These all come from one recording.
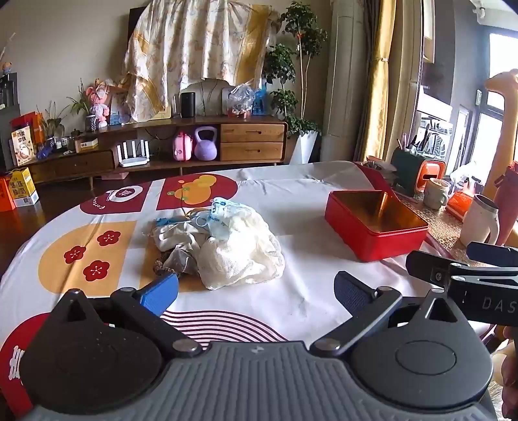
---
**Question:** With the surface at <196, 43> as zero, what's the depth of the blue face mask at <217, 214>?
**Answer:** -1.05m

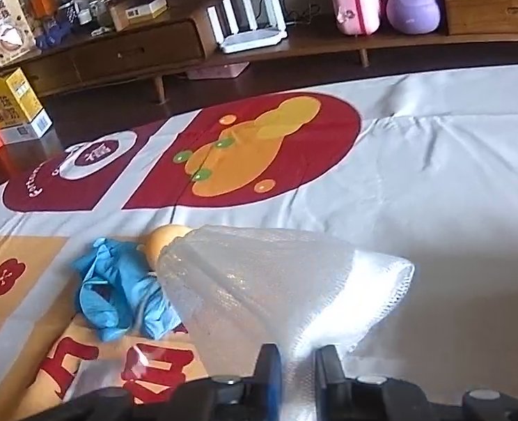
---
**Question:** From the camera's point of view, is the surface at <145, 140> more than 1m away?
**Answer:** No

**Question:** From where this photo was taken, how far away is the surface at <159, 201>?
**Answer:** 0.49m

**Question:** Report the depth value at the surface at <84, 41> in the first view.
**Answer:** 1.24m

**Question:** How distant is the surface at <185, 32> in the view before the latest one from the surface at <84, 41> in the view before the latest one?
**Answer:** 0.93m

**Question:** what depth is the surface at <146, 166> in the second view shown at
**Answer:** 0.55m

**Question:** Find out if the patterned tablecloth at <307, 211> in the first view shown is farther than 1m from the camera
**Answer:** No

